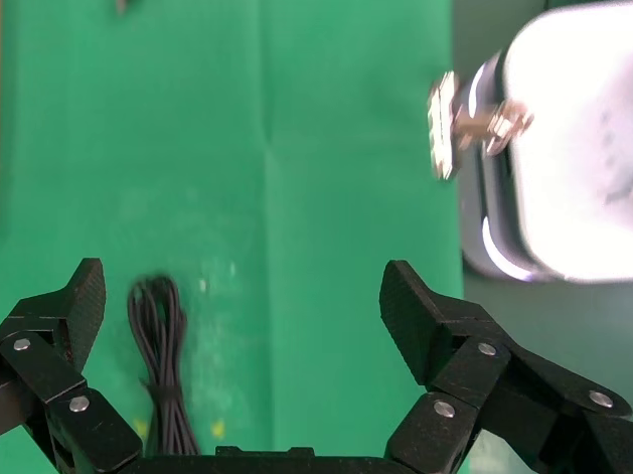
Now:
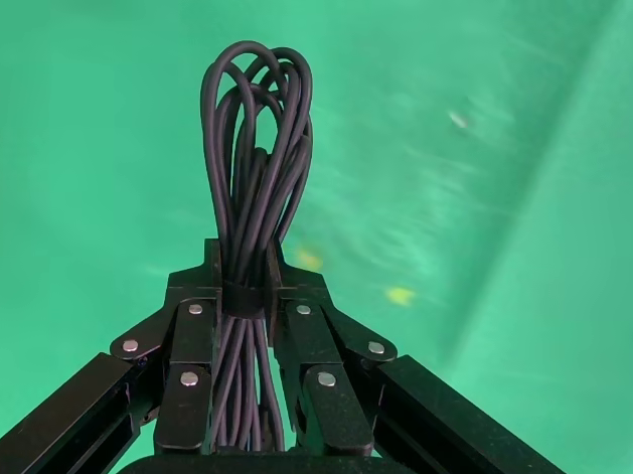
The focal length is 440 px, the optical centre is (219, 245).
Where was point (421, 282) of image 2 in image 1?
[225, 414]
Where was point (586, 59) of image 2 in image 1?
[267, 216]
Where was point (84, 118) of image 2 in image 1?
out of view
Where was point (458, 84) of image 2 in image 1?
[191, 260]
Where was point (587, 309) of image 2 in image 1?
[352, 389]
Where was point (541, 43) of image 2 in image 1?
[235, 215]
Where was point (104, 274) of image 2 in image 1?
out of view
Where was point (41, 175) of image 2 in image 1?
out of view
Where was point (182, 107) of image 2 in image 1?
hidden
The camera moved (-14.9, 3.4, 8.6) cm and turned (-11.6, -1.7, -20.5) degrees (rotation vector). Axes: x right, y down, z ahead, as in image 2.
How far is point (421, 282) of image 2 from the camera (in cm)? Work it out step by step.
In image 1: (225, 414)
Lens distortion: small
Corrected for the turn = (225, 414) rotated by (11.6, 1.7, 20.5) degrees = (196, 314)
Parallax in x = 196 − 421 = -225 px
Pixels from centre = 196 − 219 = -23 px
Depth = (focal length × move right − pixels from centre × move ahead) / parallax = (440 × (-14.9) − (-23) × 8.6) / (-225) = (-6556 − (-197.8)) / (-225) = -6358.2 / (-225) = 28.3 cm
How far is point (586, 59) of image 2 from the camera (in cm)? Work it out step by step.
In image 1: (267, 216)
Lens distortion: small
Corrected for the turn = (267, 216) rotated by (11.6, 1.7, 20.5) degrees = (305, 148)
Parallax in x = 305 − 586 = -281 px
Pixels from centre = 305 − 219 = 86 px
Depth = (focal length × move right − pixels from centre × move ahead) / parallax = (440 × (-14.9) − 86 × 8.6) / (-281) = (-6556 − 739.6) / (-281) = -7295.6 / (-281) = 26.0 cm
